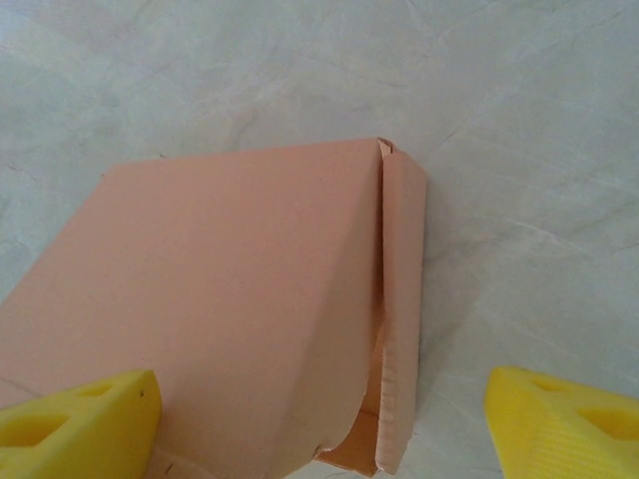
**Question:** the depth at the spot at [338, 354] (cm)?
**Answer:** 10.9 centimeters

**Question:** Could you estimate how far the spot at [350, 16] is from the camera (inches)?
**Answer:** 7.2 inches

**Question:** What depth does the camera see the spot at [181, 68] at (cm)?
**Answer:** 23.6 centimeters

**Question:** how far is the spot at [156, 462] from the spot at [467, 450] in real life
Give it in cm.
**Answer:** 11.3 centimeters

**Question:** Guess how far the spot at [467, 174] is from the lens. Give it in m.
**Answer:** 0.152 meters

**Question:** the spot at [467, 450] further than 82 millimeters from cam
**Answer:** yep

